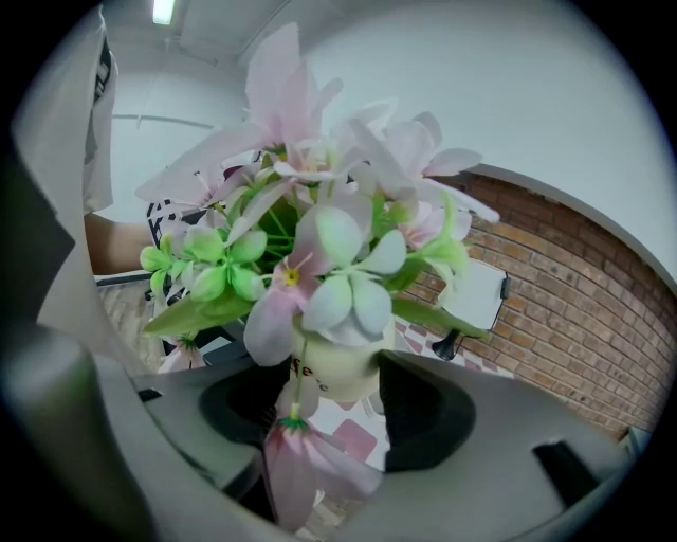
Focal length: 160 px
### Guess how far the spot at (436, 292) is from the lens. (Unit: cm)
59.0 cm.

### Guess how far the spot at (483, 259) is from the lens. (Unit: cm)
46.2 cm.

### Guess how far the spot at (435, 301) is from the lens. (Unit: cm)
59.4 cm.

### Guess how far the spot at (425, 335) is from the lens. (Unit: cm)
59.0 cm.

